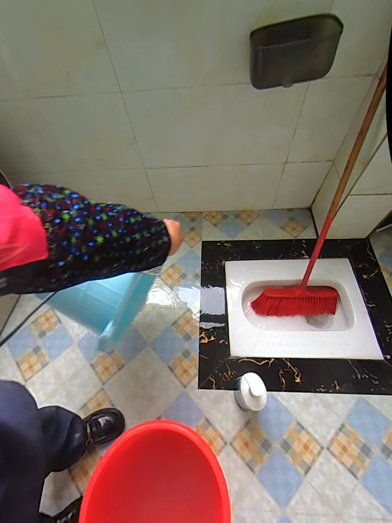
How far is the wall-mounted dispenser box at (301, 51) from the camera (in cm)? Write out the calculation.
Endpoints: (249, 61), (339, 41)
Physical size: about 23.6 cm
Size in pixels = sqrt((339 - 249)^2 + (61 - 41)^2) = 92 px
Focal length: about 240 px
Distance from the camera = focal length * physical size / size in pixels = 240 * 23.6 / 92 = 61.6 cm
